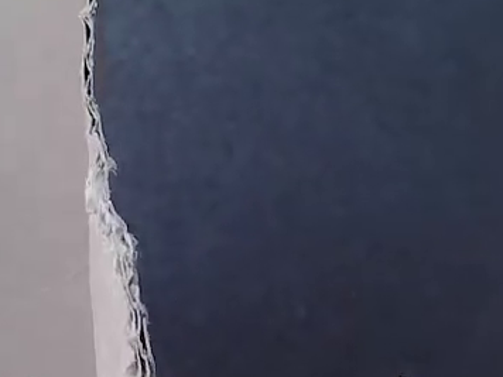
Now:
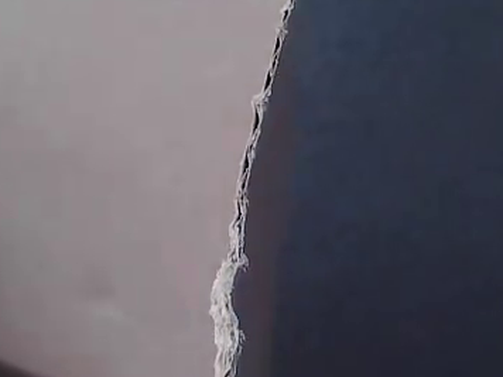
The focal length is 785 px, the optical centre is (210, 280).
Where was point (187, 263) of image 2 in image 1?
[25, 233]
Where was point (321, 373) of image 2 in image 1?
[203, 355]
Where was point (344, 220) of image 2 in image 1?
[221, 196]
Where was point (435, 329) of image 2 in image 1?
[323, 303]
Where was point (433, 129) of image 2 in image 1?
[313, 97]
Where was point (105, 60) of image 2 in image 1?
out of view
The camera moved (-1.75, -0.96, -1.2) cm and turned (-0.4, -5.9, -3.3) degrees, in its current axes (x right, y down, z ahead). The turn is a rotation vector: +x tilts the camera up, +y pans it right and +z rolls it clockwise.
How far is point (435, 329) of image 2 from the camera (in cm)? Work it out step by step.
Same point in image 1: (323, 303)
Lens distortion: too large to triangulate
Depth ≈ 30.0 cm
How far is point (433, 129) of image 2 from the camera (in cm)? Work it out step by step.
Same point in image 1: (313, 97)
Lens distortion: too large to triangulate
Depth ≈ 33.2 cm
